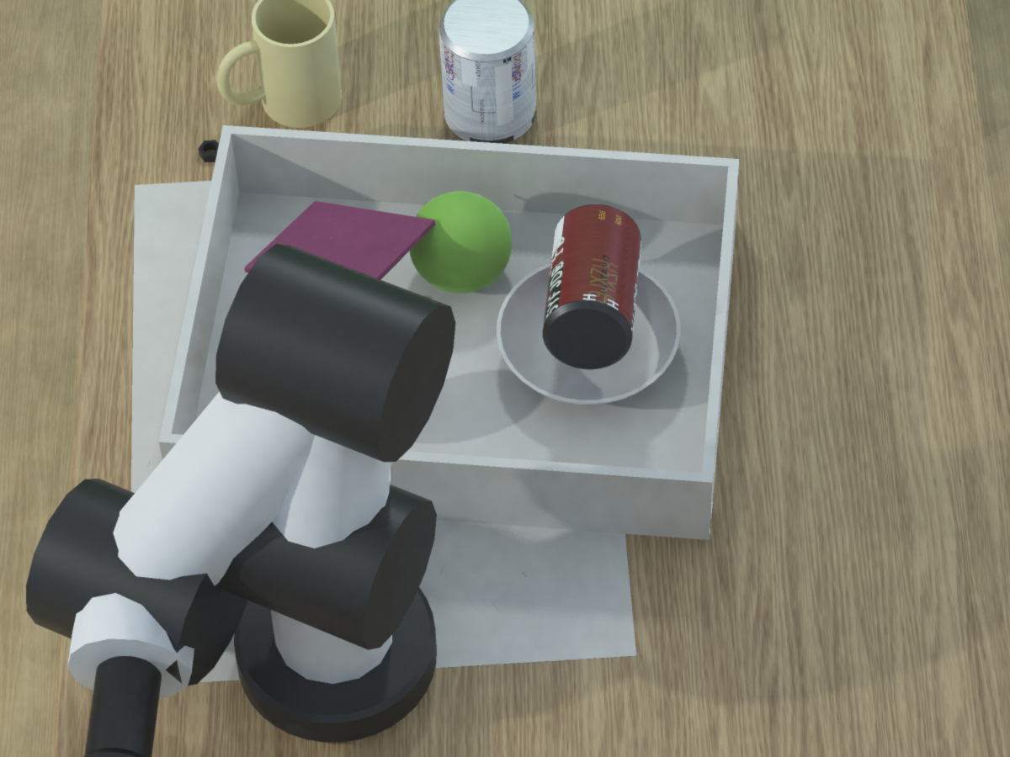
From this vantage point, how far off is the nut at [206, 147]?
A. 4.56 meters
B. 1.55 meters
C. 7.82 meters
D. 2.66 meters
D
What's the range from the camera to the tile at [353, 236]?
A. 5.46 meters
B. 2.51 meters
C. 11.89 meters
B
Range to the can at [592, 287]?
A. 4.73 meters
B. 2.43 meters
B
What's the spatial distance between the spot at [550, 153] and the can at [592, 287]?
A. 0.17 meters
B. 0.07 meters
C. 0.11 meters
A
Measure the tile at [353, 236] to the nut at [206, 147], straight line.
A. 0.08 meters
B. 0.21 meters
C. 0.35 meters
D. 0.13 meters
B
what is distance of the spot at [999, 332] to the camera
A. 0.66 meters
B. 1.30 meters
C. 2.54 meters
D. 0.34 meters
C
